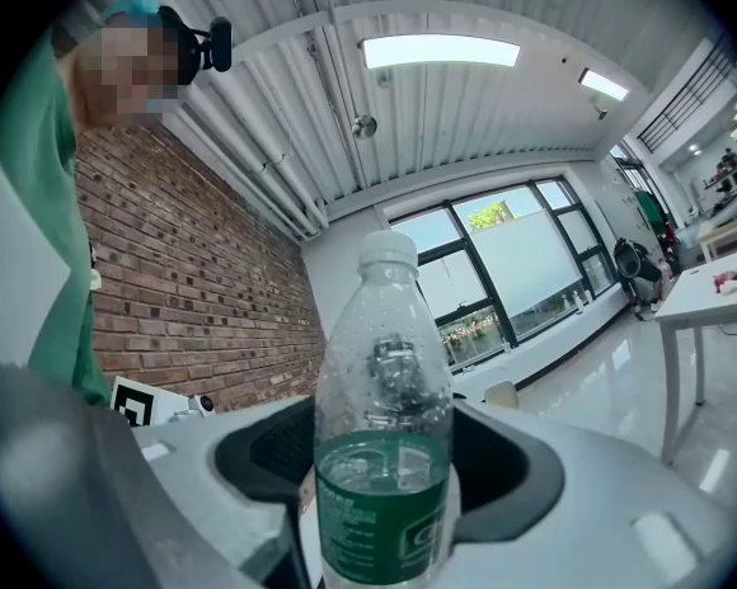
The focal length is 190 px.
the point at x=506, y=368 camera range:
163 cm
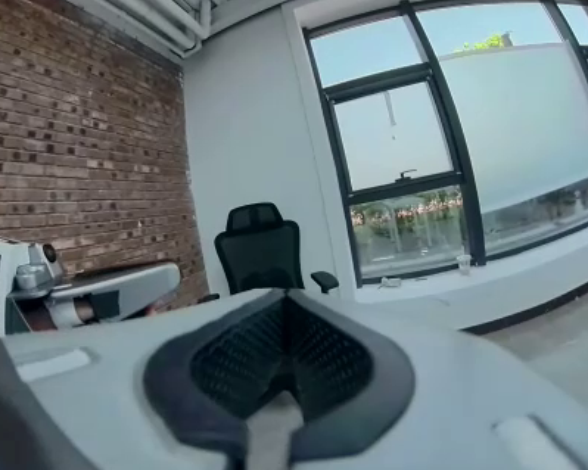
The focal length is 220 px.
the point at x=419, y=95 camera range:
128 cm
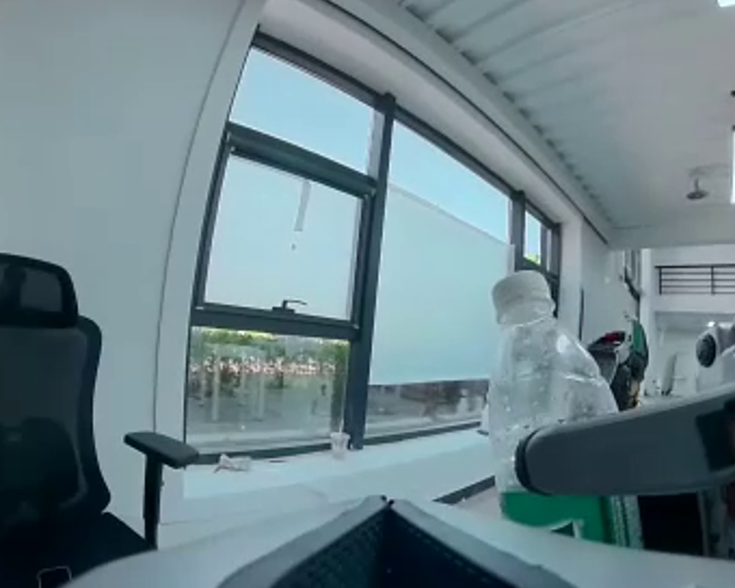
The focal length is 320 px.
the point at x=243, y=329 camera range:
140 cm
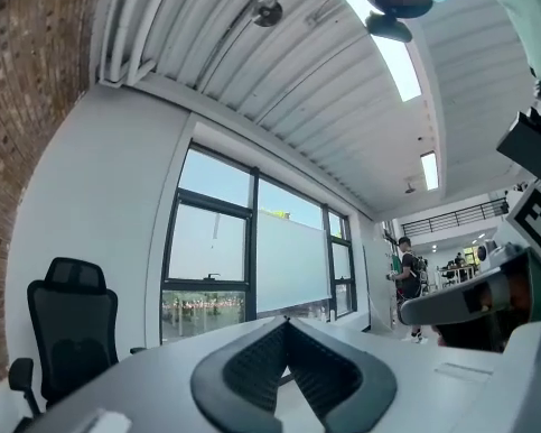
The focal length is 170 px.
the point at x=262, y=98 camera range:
165 cm
